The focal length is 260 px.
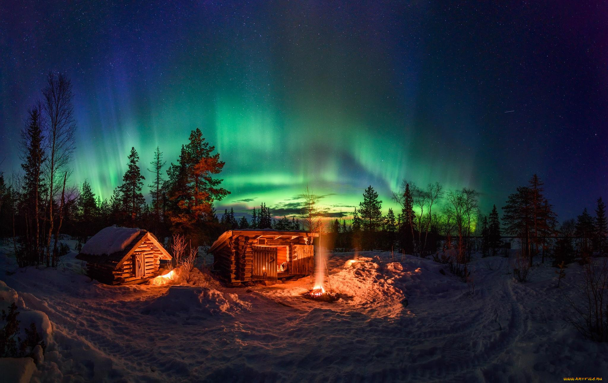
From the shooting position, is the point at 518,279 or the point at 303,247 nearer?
the point at 518,279

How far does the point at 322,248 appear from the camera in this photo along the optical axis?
41.3 metres

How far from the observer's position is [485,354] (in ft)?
22.1

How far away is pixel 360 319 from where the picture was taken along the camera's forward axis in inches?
397

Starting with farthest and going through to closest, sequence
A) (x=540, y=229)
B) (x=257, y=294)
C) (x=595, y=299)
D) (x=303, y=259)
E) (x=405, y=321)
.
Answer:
(x=540, y=229), (x=303, y=259), (x=257, y=294), (x=405, y=321), (x=595, y=299)

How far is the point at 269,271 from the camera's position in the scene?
58.5 ft

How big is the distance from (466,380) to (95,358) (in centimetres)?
810

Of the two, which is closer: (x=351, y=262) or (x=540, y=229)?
(x=351, y=262)

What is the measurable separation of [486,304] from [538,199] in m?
25.4

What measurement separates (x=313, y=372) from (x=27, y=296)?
9.12 metres

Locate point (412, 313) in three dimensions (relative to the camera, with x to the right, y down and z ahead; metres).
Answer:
(4.52, 5.09, 10.70)

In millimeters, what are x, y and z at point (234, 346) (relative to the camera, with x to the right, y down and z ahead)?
(-2007, 4463, 7383)

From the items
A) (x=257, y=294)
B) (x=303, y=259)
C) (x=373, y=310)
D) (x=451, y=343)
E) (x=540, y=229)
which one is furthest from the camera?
(x=540, y=229)

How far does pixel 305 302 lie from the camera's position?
13.2 meters

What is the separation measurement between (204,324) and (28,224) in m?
18.7

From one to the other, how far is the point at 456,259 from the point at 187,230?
2526 centimetres

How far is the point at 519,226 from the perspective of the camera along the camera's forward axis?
98.7 ft

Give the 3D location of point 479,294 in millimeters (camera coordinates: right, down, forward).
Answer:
(8995, 5302, 13164)

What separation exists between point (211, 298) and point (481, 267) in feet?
70.4

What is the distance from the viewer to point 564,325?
267 inches

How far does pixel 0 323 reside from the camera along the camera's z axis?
16.4 ft

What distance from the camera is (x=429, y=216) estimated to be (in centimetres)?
3506
